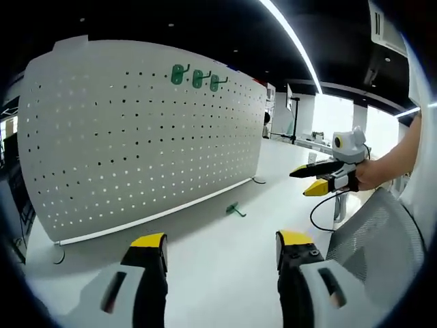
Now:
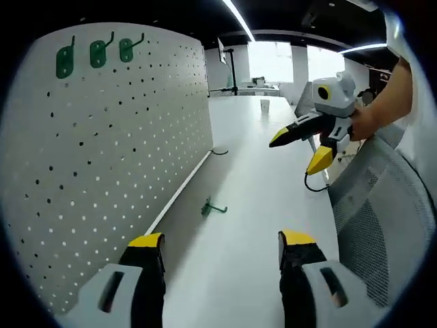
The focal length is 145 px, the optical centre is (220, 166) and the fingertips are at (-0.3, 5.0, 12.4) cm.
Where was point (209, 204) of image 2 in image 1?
[234, 207]
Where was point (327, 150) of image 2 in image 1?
[323, 181]
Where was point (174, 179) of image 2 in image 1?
[211, 184]
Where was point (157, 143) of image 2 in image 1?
[211, 153]
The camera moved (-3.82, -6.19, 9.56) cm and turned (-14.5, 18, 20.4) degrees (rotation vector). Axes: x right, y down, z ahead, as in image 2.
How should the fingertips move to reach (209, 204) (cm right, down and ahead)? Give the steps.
Match in image 1: (234, 207)
Lens distortion: small
Without the rotation = (234, 207) rotated by (14.5, -18, -20.4) degrees = (196, 171)
Parallax in y = 171 − 204 = -33 px
Pixels from centre = 171 − 166 = 5 px
Depth = (focal length × move down − pixels from centre × move ahead) / parallax = (145 × (-6.19) − 5 × 9.56) / (-33) = (-897.55 − 47.8) / (-33) = -945.35 / (-33) = 28.6 cm
Right of the camera = (x − centre x) × depth / focal length = (209 − 220) × 28.6 / 145 = -2.2 cm
Down from the camera = (y − centre y) × depth / focal length = (204 − 166) × 28.6 / 145 = 7.5 cm
From the fingertips = (right, down, depth) − fingertips = (-2.2, 7.5, 28.6) − (-0.3, 5.0, 12.4) = (-1.9, 2.5, 16.2) cm
Between the fingers? no
